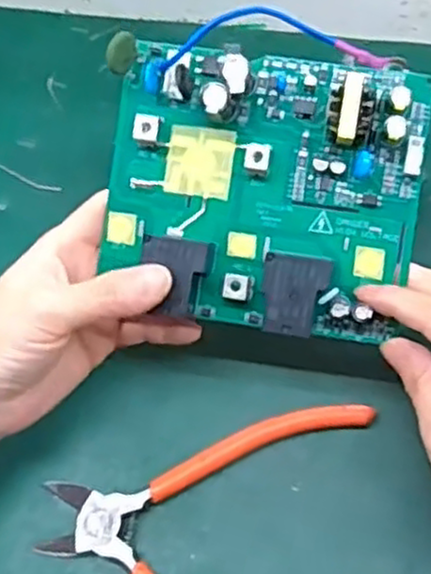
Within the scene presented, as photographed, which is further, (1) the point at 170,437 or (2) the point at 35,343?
(1) the point at 170,437

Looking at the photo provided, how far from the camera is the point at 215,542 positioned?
318mm

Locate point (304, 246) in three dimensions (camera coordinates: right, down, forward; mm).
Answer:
(38, -18, 305)

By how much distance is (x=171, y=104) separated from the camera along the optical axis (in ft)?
1.008

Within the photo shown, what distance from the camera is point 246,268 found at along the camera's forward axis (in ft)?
1.010

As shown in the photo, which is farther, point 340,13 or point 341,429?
point 340,13

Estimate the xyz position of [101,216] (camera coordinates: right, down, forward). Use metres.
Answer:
(-0.049, -0.031, 0.314)

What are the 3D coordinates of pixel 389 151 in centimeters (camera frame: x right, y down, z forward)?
(7.3, -5.7, 29.5)

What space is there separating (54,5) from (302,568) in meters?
0.374

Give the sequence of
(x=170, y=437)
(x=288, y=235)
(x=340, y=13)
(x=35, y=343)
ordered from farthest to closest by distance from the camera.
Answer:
(x=340, y=13), (x=170, y=437), (x=288, y=235), (x=35, y=343)

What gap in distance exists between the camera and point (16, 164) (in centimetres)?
41.4

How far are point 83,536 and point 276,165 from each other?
0.176m

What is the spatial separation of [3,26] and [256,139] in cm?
24.9

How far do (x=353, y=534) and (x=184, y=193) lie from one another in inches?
6.42

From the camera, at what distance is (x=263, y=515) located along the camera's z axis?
0.321 meters

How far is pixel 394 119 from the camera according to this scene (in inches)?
11.01

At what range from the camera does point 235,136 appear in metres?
0.304

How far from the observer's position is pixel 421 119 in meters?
0.293

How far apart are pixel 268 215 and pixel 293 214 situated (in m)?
0.010

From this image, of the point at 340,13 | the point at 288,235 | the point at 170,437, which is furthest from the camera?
the point at 340,13

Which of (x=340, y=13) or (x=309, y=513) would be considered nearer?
(x=309, y=513)

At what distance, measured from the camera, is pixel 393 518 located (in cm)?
31.4
